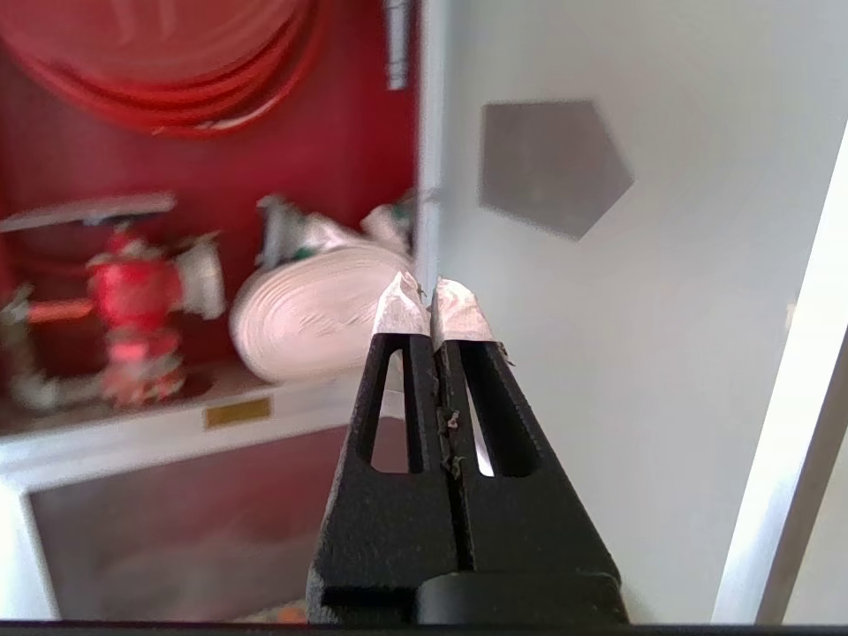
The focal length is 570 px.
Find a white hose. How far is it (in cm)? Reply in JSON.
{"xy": [303, 307], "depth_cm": 81.4}
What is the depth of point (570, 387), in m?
0.57
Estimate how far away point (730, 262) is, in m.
0.39
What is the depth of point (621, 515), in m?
0.53
